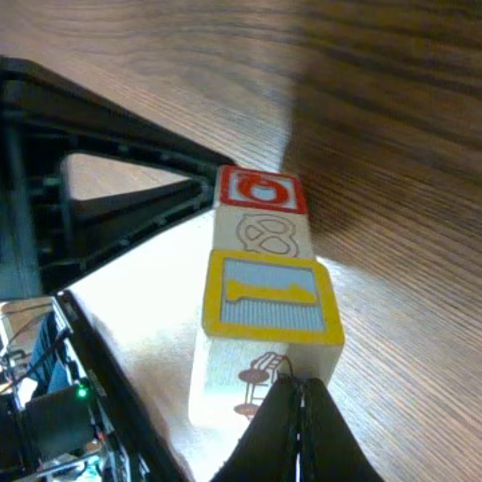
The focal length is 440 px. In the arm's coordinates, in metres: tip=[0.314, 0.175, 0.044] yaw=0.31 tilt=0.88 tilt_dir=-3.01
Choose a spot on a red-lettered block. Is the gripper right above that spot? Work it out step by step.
Red-lettered block: at (251, 188)
Going straight down, the gripper lands at: (440, 322)
Error right in the image ≈ -0.058 m
Error up in the image ≈ 0.035 m
Image right, in the arm's axes = (cos(yaw), sin(yaw)) = (cos(0.31), sin(0.31)) = (0.952, 0.305)
Image up, in the arm's axes = (-sin(yaw), cos(yaw)) = (-0.305, 0.952)
Move = error right × image right + error up × image up = -0.058 × (0.952, 0.305) + 0.035 × (-0.305, 0.952) = (-0.066, 0.016) m
Goal = tip + move = (0.314, 0.175) + (-0.066, 0.016) = (0.248, 0.191) m
Length of the move = √((-0.066)² + 0.016²) = 0.068 m
Lined up (within 0.02 m)? 0.068 ≥ 0.02, so no
